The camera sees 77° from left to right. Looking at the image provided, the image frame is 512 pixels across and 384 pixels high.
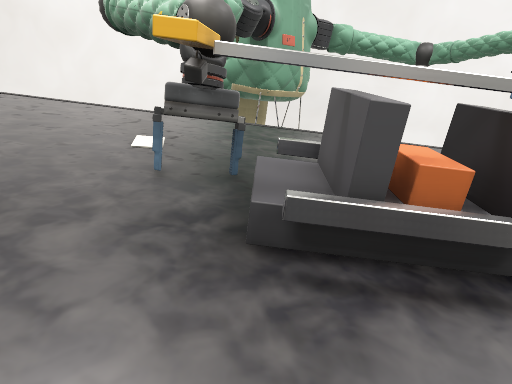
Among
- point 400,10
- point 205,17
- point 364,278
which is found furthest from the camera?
point 400,10

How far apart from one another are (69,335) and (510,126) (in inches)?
17.80

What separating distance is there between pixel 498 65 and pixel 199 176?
245.5 cm

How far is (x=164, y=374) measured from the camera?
191 millimetres

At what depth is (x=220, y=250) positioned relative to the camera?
32.4 cm

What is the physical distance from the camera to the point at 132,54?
218.4cm

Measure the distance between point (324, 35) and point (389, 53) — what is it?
333 millimetres

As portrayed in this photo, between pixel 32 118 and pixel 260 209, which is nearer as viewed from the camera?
pixel 260 209

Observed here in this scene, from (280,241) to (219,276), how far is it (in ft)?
0.266

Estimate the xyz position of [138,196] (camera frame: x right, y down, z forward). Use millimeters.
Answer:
(-152, 6, 421)

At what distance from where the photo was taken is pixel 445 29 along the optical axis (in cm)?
206.1

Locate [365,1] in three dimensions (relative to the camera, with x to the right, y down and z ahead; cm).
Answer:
(68.2, -118.7, 202.3)

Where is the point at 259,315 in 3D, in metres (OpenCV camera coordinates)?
(0.003, 0.093, 0.245)

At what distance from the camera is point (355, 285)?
29.6 cm

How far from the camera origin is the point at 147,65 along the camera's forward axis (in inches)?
86.81

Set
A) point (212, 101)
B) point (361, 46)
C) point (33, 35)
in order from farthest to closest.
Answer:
1. point (33, 35)
2. point (361, 46)
3. point (212, 101)

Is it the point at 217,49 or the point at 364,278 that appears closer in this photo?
the point at 364,278

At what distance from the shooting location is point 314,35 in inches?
57.29

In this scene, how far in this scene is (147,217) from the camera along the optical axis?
37.0 centimetres

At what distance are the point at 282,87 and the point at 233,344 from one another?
4.326ft

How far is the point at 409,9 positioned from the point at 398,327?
2.332 meters

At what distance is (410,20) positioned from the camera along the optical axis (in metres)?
2.051

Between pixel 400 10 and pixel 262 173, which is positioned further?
pixel 400 10
